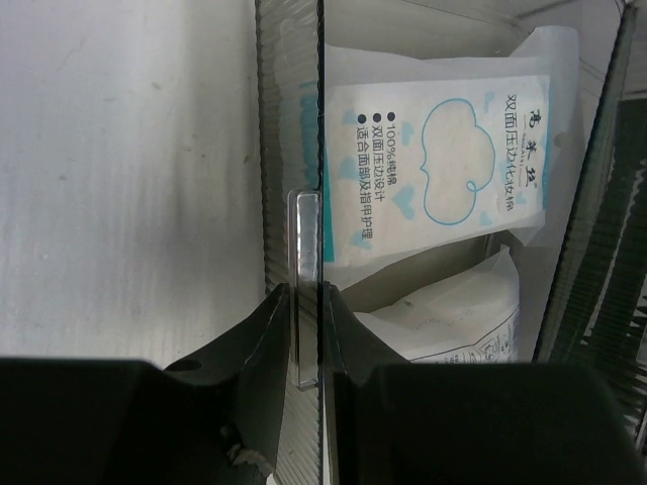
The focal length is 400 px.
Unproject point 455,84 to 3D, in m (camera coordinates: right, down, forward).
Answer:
(0.050, -0.062, 0.148)

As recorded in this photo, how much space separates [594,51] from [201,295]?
0.211m

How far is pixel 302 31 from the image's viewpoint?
12.9cm

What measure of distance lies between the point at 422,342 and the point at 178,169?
123mm

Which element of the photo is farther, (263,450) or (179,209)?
(179,209)

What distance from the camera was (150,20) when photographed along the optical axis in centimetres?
14.0

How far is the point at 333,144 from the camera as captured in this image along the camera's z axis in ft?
0.435

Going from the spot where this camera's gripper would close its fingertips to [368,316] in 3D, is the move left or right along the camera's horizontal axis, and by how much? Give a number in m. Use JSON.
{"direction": "right", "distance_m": 0.027}

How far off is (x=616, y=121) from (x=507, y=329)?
106 millimetres

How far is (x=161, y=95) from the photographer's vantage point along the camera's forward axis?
147mm

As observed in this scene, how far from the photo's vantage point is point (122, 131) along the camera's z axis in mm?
143

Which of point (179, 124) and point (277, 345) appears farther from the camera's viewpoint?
point (179, 124)

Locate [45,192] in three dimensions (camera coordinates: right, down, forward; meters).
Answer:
(-0.096, -0.019, 0.136)

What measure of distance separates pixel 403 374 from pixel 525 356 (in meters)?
0.203

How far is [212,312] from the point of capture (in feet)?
0.570

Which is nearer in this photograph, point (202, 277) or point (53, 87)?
point (53, 87)

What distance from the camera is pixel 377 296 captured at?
0.652 ft

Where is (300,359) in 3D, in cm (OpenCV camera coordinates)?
(-0.8, 3.8, 13.5)

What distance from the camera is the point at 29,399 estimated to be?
3.2 centimetres

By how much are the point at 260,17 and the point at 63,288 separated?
5.00 inches

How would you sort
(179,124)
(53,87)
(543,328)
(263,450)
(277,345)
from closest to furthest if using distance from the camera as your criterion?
(263,450) < (277,345) < (53,87) < (179,124) < (543,328)

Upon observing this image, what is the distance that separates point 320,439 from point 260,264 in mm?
78

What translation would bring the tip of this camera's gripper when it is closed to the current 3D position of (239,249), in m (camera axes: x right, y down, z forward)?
(-0.031, -0.016, 0.024)

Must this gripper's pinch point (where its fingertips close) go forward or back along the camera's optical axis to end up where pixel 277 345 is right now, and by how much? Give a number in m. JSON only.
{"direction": "back", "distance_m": 0.049}

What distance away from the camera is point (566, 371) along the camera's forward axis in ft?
0.111

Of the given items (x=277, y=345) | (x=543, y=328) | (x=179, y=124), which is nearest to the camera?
(x=277, y=345)

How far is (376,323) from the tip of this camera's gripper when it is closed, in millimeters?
43
